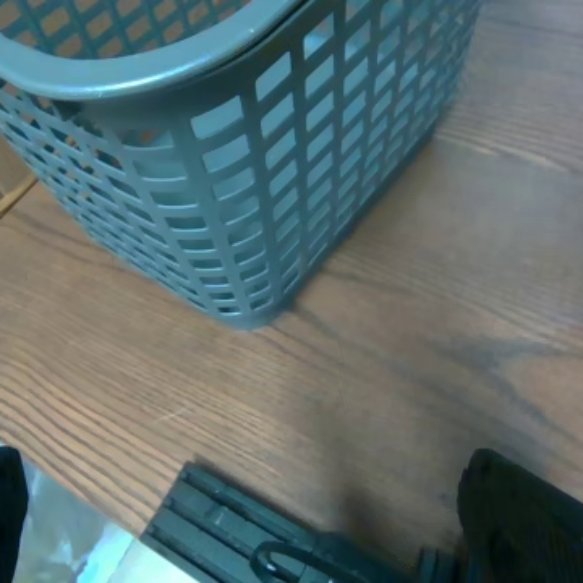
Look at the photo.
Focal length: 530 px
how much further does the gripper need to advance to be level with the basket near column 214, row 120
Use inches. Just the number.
7

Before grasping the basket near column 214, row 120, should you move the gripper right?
no

